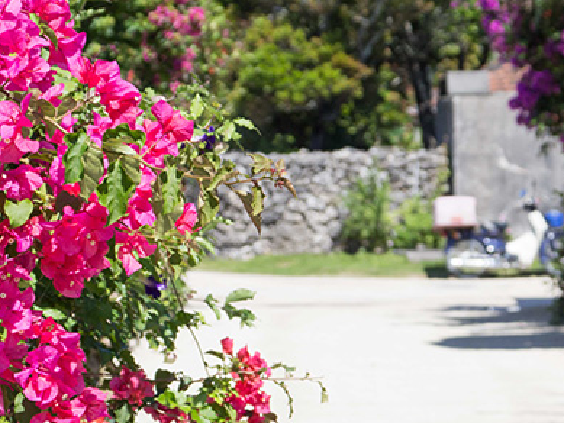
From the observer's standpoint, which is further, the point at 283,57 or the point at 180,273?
the point at 283,57

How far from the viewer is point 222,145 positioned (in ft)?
10.5

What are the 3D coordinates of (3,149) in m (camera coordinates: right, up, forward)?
(-0.47, 0.10, 2.19)

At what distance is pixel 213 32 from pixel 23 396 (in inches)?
344

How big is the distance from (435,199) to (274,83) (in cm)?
781

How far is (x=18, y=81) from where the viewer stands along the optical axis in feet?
7.51

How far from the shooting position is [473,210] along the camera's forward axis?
2382 cm

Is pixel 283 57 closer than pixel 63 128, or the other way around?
pixel 63 128

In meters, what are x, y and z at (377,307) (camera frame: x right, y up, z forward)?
(1.23, -1.24, 16.80)

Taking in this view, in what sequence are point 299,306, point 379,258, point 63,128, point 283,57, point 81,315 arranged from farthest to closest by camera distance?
point 283,57 > point 379,258 > point 299,306 > point 81,315 > point 63,128

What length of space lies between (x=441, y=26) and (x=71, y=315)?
107 feet

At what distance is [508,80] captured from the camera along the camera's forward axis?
33.6 metres

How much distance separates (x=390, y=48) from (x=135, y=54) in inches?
1072

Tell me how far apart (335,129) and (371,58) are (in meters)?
2.23

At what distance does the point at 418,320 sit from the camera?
15.1 metres

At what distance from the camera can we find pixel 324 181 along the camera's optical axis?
2868 cm

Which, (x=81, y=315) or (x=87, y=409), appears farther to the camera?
(x=81, y=315)

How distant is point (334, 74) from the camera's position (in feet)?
107

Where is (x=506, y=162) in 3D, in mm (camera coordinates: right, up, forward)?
(4688, 1013, 27144)

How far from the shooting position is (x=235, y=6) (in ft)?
115

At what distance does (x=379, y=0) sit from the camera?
33.9m

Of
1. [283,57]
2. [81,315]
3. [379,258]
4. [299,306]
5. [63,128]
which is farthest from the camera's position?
[283,57]

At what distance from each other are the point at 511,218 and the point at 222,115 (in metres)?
24.5
